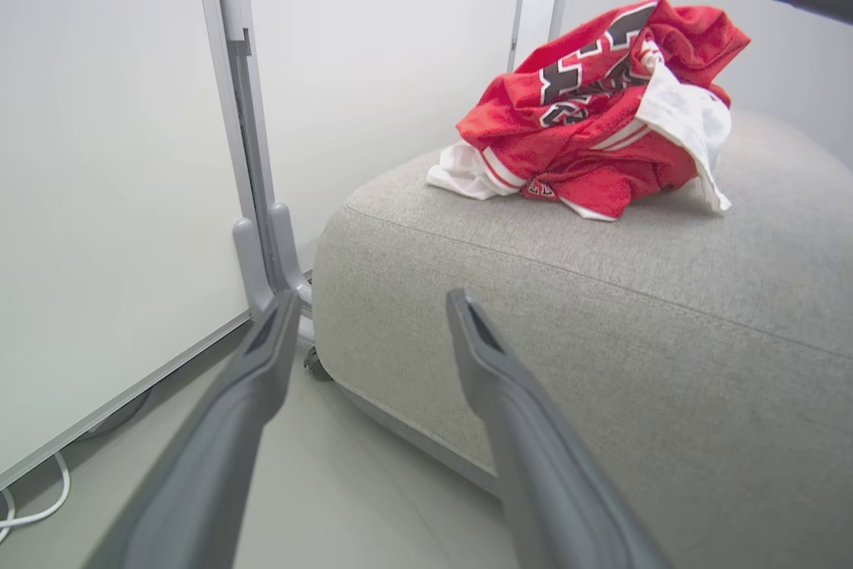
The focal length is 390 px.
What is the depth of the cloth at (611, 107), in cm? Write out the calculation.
True size ≈ 18.9 cm
Edges: (484, 93), (729, 120)
Size in pixels = √((729 − 484)² + (120 − 93)²) = 246 px
Depth = focal length × true size / size in pixels = 390 × 18.9 / 246 = 30.0 cm
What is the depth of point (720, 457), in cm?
23.9
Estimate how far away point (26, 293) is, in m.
0.398
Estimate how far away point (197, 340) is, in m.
0.610
